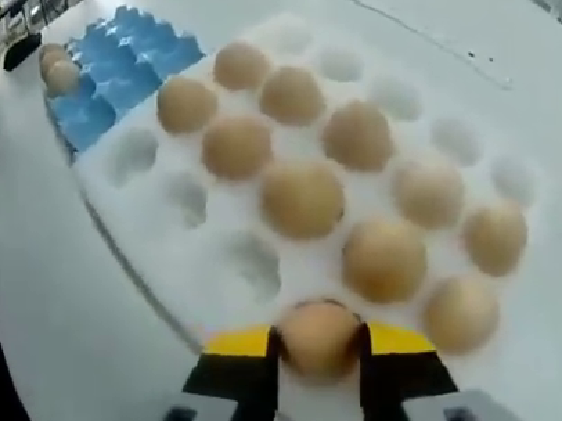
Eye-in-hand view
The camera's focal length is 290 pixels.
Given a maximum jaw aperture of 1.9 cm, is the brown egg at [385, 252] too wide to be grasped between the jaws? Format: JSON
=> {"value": true}
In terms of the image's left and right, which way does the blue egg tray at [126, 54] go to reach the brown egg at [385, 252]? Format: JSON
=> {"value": "right"}
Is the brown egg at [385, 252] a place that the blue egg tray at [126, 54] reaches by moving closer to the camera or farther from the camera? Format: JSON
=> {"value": "closer"}
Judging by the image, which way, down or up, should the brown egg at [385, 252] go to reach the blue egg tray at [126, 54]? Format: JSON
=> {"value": "up"}
